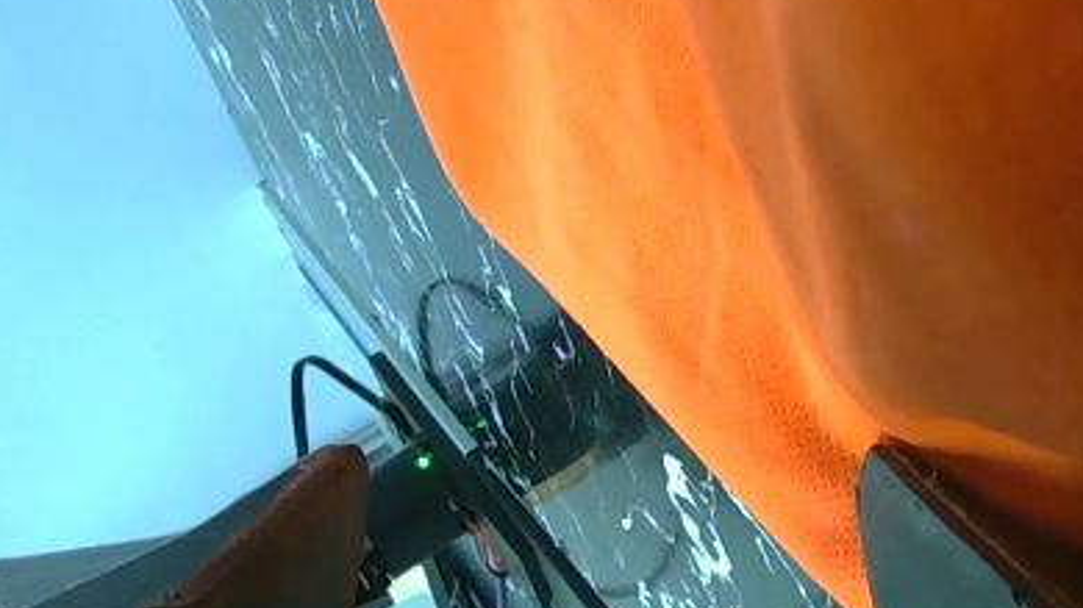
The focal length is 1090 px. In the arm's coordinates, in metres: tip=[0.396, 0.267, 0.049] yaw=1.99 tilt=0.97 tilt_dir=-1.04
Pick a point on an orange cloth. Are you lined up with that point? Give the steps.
Orange cloth: at (964, 51)
Going straight down, the gripper lands at: (775, 364)
Error right in the image ≈ 0.017 m
Error up in the image ≈ 0.071 m
Image right, in the arm's axes = (cos(yaw), sin(yaw)) = (cos(1.99), sin(1.99)) = (-0.407, 0.913)
Image up, in the arm's axes = (-sin(yaw), cos(yaw)) = (-0.913, -0.407)
Move = error right × image right + error up × image up = 0.017 × (-0.407, 0.913) + 0.071 × (-0.913, -0.407) = (-0.072, -0.013) m
Goal = tip + move = (0.396, 0.267) + (-0.072, -0.013) = (0.324, 0.254) m
Length of the move = √((-0.072)² + (-0.013)²) = 0.073 m
Lined up (within 0.02 m)? 0.073 ≥ 0.02, so no
